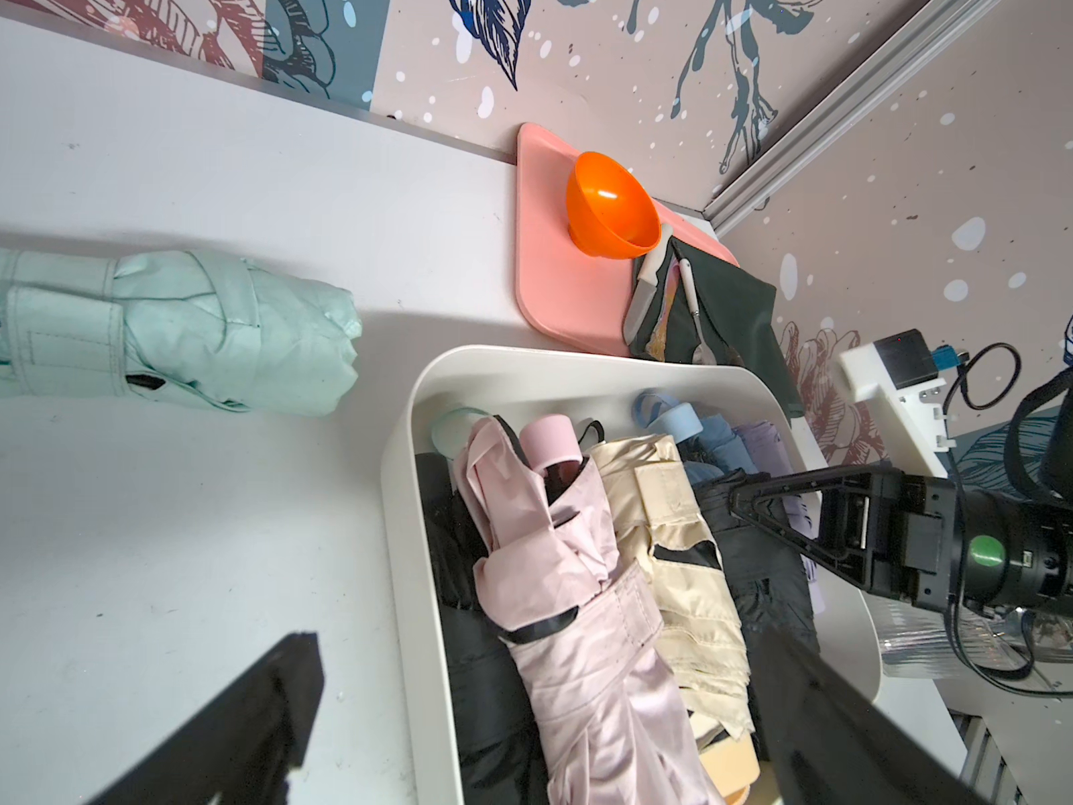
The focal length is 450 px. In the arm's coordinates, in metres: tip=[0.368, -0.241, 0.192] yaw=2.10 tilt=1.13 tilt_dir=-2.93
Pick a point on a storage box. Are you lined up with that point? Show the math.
Storage box: at (522, 384)
Where the gripper would land if lowered straight down: (339, 677)
Error right in the picture ≈ 0.073 m
Error up in the picture ≈ 0.161 m
Picture right, in the arm's axes = (cos(yaw), sin(yaw)) = (cos(2.10), sin(2.10)) = (-0.505, 0.863)
Picture up, in the arm's axes = (-sin(yaw), cos(yaw)) = (-0.863, -0.505)
Move = error right × picture right + error up × picture up = 0.073 × (-0.505, 0.863) + 0.161 × (-0.863, -0.505) = (-0.176, -0.018) m
Target = tip + move = (0.368, -0.241) + (-0.176, -0.018) = (0.192, -0.259) m
Distance to move = √((-0.176)² + (-0.018)²) = 0.177 m
Lined up (within 0.02 m)? 0.177 ≥ 0.02, so no
